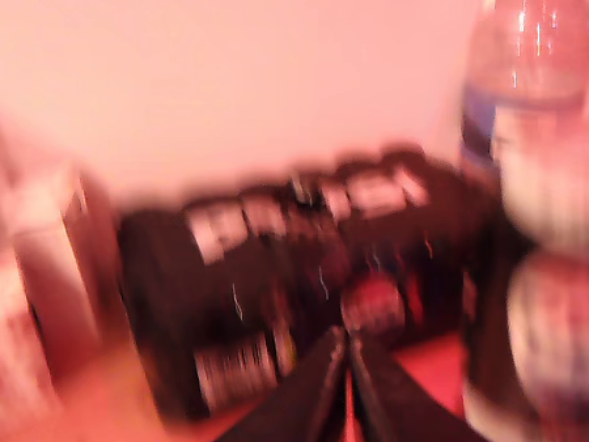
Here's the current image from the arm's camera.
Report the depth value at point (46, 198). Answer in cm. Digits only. 60.7
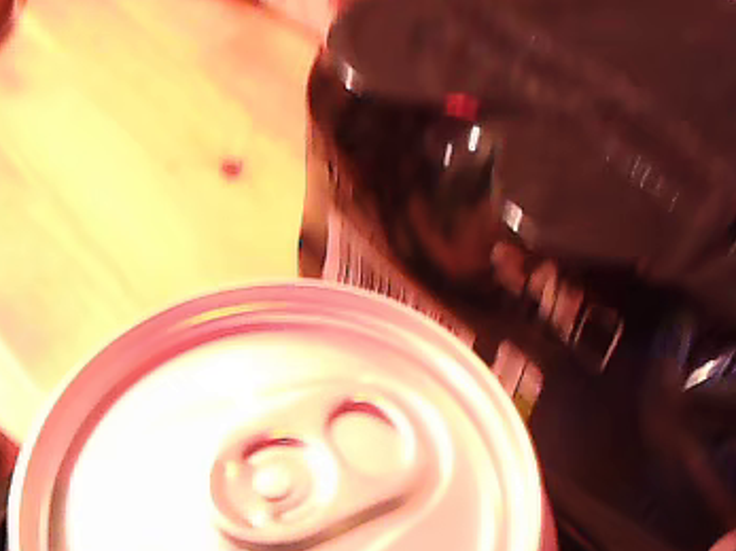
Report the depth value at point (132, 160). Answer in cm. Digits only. 39.8
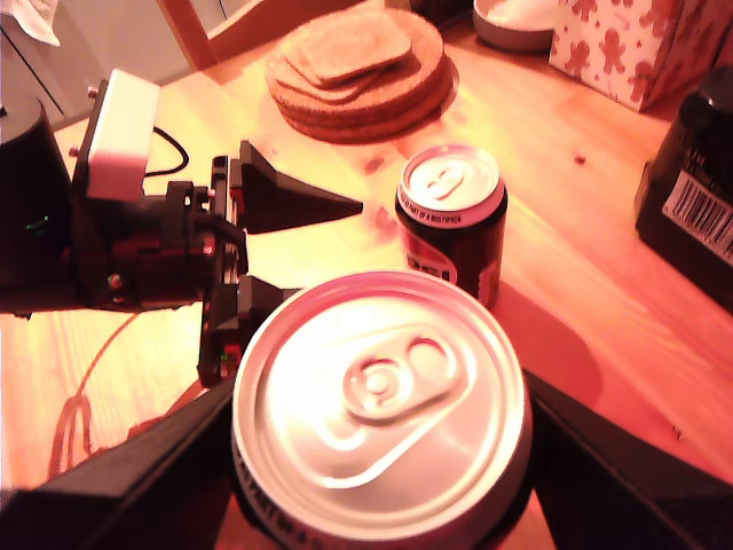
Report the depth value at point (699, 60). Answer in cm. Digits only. 46.1
